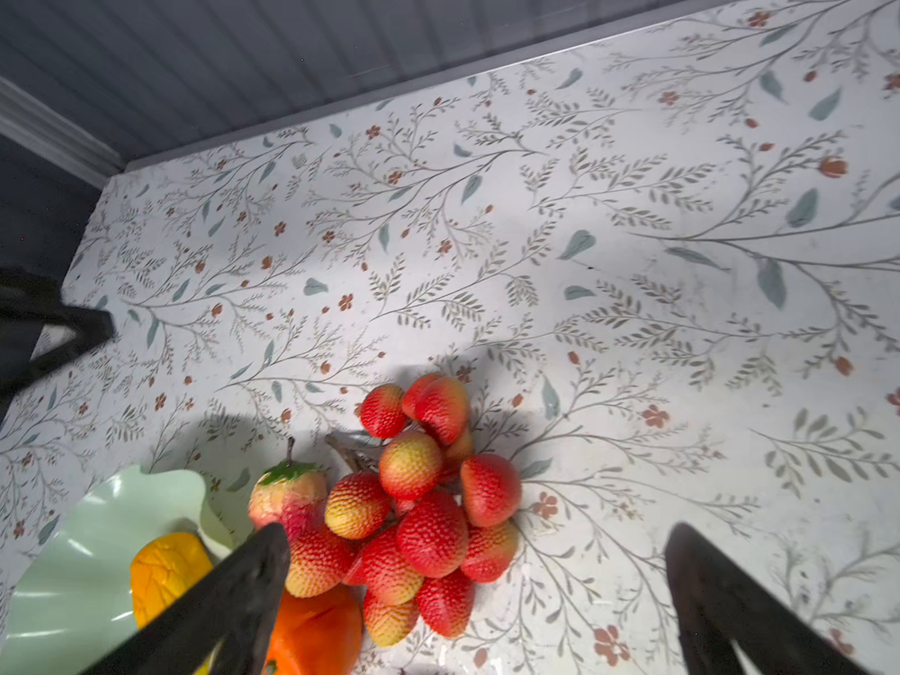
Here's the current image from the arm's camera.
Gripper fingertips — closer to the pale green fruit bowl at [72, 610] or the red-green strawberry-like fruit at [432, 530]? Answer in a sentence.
Of the pale green fruit bowl and the red-green strawberry-like fruit at [432, 530], the fingers are closer to the red-green strawberry-like fruit.
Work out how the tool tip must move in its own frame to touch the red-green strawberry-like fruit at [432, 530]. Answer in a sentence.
The TCP reaches the red-green strawberry-like fruit at [432, 530] after a tool-frame translation of 2.3 cm to the left, 9.0 cm down and 7.2 cm forward.
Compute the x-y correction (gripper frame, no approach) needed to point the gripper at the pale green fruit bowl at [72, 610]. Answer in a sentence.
In gripper coordinates, pointing the fingers straight at the pale green fruit bowl at [72, 610] calls for a shift of 32.5 cm to the left and 23.9 cm down.
